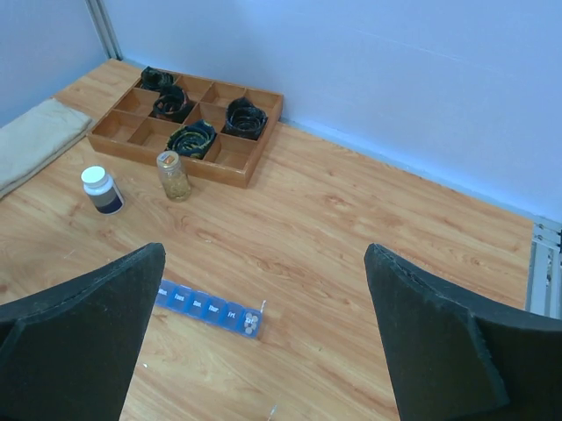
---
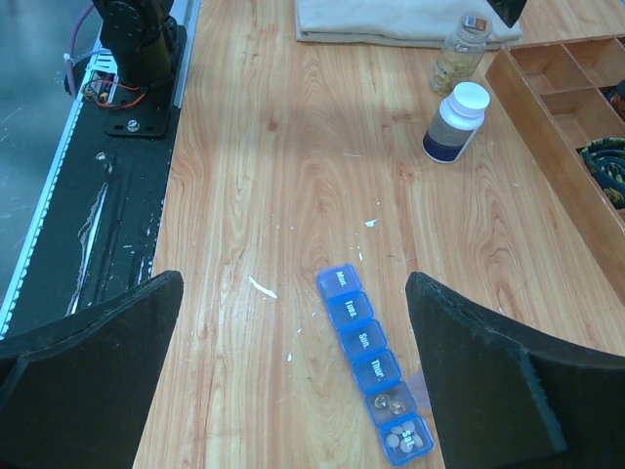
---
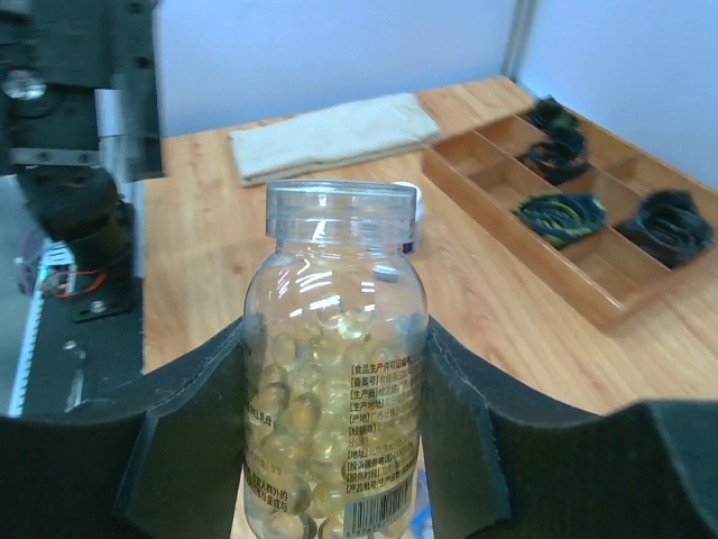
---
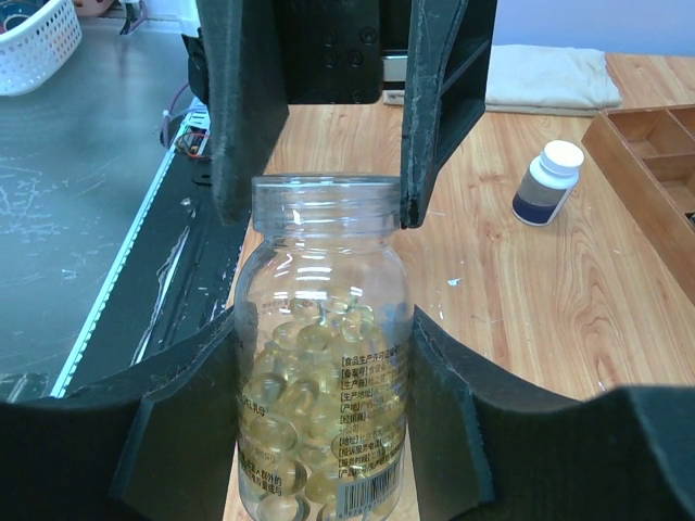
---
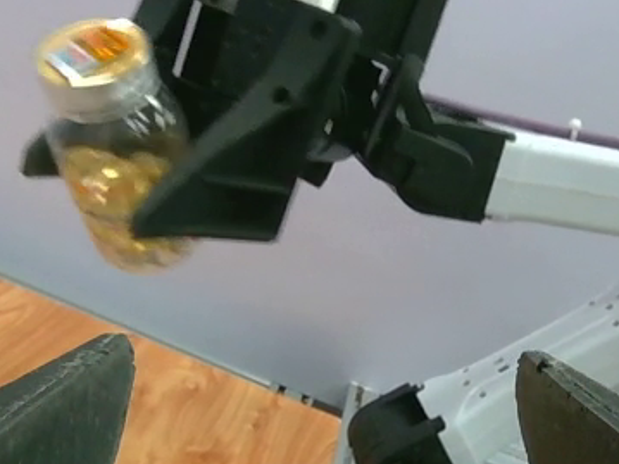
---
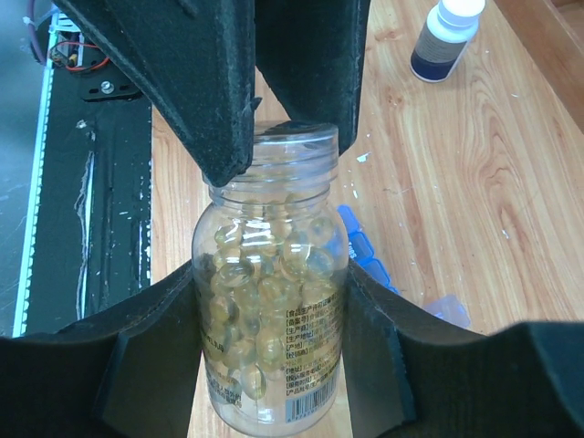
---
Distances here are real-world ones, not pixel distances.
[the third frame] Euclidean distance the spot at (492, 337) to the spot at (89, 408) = 45.5 cm
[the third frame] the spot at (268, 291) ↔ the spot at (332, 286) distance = 1.6 cm
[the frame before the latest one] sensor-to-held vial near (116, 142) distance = 23.9 cm
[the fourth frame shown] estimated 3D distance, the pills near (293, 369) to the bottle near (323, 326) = 1.3 cm
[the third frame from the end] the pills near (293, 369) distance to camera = 10.2 cm
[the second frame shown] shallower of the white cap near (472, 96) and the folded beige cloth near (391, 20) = the white cap
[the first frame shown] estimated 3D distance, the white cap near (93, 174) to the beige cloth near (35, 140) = 24.8 cm
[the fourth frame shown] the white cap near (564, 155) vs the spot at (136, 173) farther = the spot at (136, 173)
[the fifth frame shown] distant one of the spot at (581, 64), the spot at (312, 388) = the spot at (312, 388)
